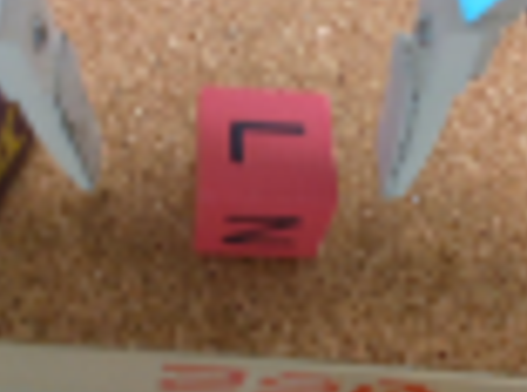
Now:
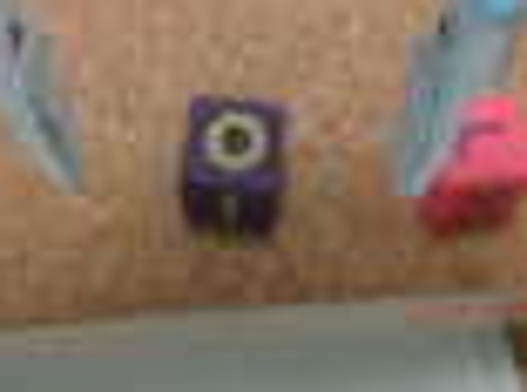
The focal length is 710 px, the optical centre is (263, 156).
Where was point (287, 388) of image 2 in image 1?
out of view
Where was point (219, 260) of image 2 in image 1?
out of view
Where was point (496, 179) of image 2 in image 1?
[272, 197]
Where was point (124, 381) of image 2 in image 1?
out of view
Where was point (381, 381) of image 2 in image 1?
out of view
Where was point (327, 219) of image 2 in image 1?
[60, 227]
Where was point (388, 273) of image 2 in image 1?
[121, 312]
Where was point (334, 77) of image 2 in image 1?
[133, 52]
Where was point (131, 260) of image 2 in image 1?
out of view
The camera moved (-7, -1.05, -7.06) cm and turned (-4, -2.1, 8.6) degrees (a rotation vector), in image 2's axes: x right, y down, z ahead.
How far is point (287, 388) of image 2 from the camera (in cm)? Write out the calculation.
Match in image 1: out of view, so can't triangulate
Depth ≈ 34.4 cm
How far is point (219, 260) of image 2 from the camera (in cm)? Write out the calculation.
Match in image 1: out of view, so can't triangulate
Depth ≈ 25.9 cm
